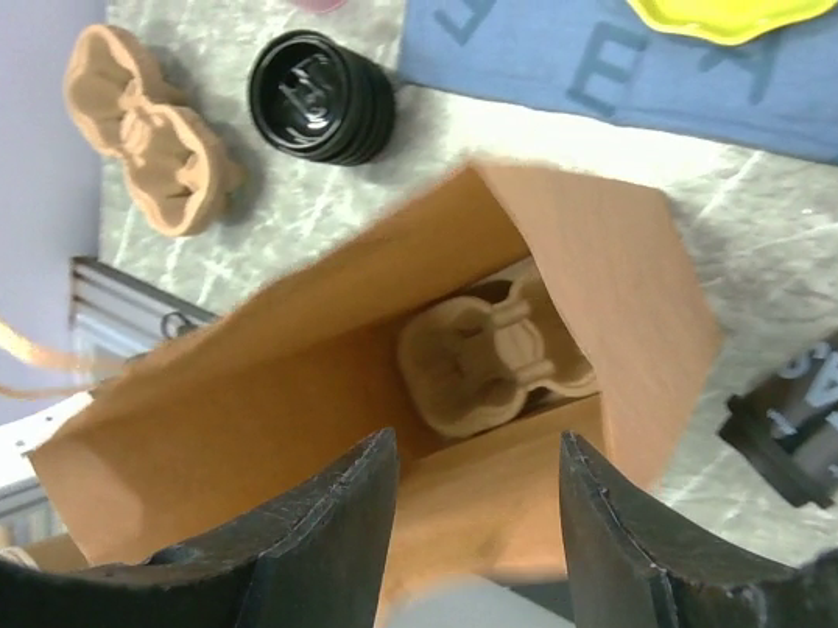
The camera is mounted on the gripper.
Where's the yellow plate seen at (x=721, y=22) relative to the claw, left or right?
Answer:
right
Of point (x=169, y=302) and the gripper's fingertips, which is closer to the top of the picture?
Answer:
point (x=169, y=302)
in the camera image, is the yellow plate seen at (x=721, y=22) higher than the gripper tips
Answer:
yes
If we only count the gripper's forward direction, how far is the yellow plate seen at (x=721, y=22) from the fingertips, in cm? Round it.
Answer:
34
